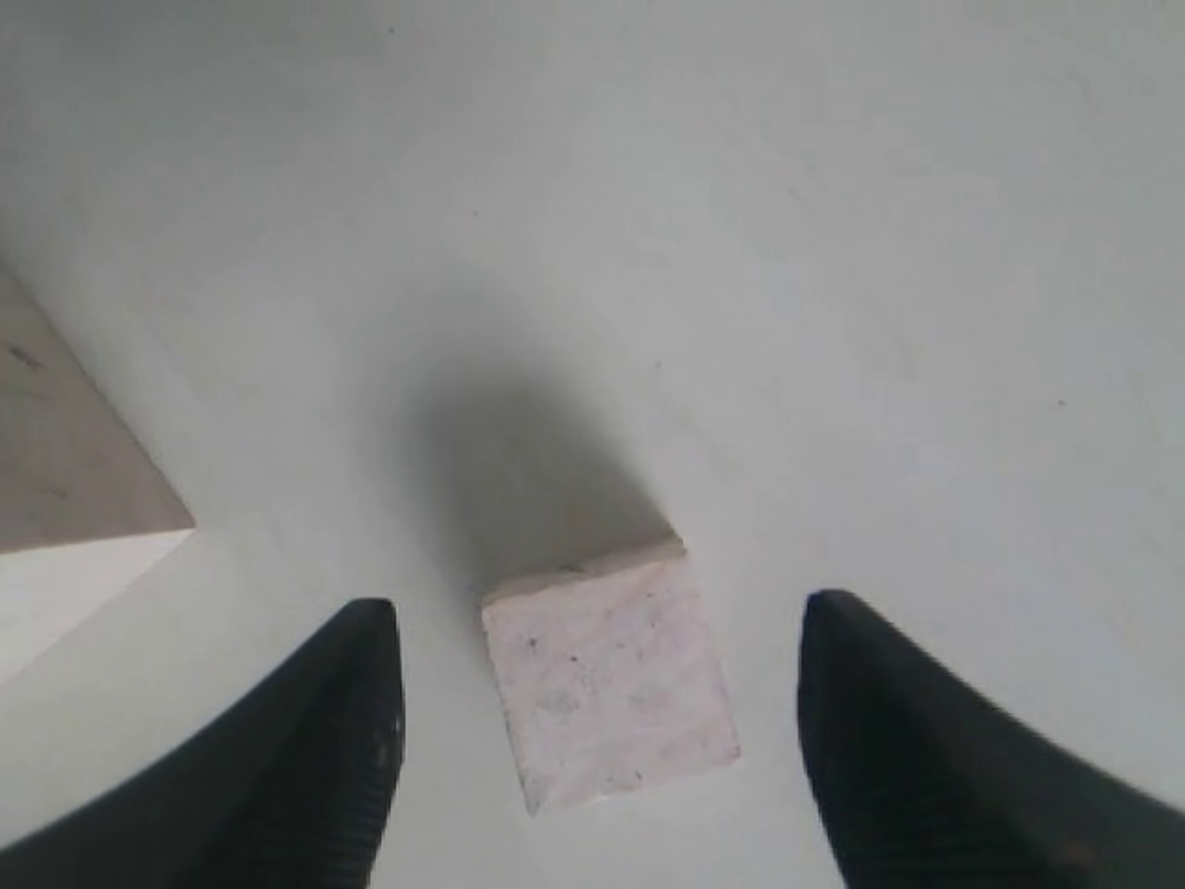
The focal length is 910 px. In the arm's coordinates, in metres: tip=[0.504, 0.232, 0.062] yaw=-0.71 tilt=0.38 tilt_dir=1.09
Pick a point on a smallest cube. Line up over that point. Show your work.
Smallest cube: pixel (611, 676)
Going straight down, the gripper lands at: (615, 601)
Gap right in the picture ≈ 0.000 m
Gap up in the picture ≈ -0.013 m
Picture right, in the arm's axes = (cos(yaw), sin(yaw)) = (cos(-0.71), sin(-0.71)) = (0.758, -0.652)
Picture up, in the arm's axes = (-sin(yaw), cos(yaw)) = (0.652, 0.758)
Move = gap right * picture right + gap up * picture up = 0.000 * (0.758, -0.652) + (-0.013) * (0.652, 0.758) = (-0.008, -0.010) m
Goal = tip + move = (0.504, 0.232) + (-0.008, -0.010) = (0.496, 0.222) m
Length of the move = sqrt((-0.008)^2 + (-0.010)^2) = 0.013 m
Lined up before the move (within 0.02 m)? 0.013 < 0.02, so yes
